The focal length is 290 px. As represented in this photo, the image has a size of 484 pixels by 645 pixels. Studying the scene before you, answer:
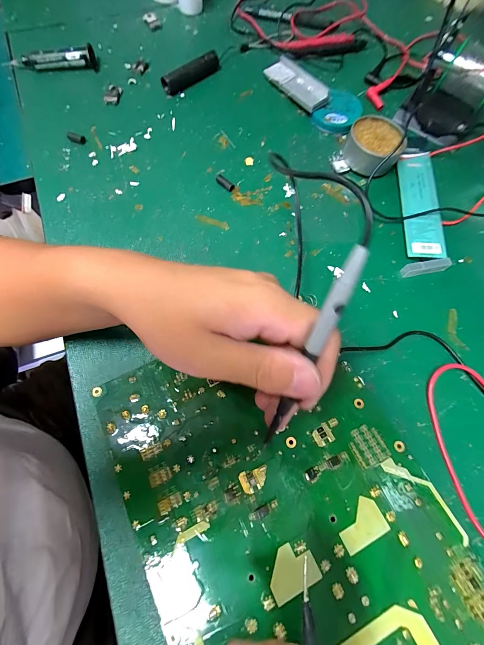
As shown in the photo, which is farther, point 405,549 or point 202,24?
point 202,24

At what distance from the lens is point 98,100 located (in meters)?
0.373

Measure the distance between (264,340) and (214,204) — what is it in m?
0.228

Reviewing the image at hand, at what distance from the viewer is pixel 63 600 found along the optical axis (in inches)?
10.74

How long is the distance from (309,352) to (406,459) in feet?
0.444

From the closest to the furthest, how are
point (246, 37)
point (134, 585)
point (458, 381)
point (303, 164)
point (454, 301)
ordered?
point (134, 585) < point (458, 381) < point (454, 301) < point (303, 164) < point (246, 37)

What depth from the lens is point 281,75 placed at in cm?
37.7

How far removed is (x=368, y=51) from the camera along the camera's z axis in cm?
41.0

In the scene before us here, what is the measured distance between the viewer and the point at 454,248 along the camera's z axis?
313 mm

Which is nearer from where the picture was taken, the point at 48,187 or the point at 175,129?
the point at 48,187

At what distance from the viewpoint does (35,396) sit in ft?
1.408

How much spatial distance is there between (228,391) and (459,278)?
0.273 metres

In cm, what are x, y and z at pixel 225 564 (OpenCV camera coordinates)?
(-1.1, 15.7, 18.8)

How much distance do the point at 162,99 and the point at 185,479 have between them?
17.34 inches

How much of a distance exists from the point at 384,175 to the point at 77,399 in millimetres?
411

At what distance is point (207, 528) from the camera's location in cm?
19.5

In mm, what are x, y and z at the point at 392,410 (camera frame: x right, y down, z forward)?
(136, 80, 262)

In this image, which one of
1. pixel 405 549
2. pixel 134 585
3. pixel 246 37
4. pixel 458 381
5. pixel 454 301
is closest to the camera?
pixel 405 549

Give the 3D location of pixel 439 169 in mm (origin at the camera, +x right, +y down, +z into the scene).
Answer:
(237, -183, 347)

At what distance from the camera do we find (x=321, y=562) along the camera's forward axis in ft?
0.615

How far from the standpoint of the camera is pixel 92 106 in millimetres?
372

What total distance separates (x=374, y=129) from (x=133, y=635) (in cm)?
51.8
